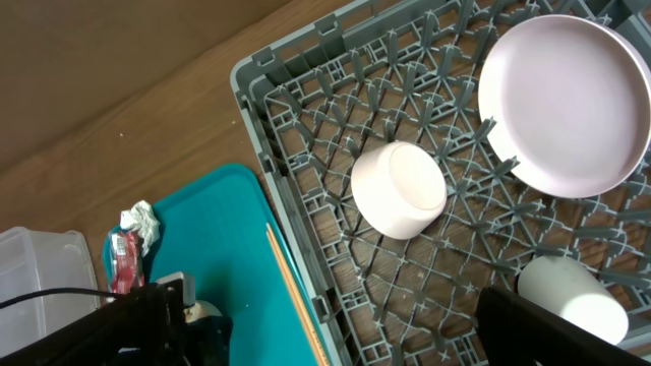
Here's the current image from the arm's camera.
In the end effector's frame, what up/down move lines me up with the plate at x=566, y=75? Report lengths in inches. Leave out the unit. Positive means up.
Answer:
1.3
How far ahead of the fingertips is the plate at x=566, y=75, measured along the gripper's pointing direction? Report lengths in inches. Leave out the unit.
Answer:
10.2
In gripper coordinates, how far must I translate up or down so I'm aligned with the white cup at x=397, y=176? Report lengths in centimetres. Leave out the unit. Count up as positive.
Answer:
-7.4
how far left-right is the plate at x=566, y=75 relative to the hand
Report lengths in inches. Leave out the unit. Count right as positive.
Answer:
9.2
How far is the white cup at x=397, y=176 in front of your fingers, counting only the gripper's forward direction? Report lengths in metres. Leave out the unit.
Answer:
0.260
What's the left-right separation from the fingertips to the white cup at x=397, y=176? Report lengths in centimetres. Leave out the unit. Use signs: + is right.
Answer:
8.0
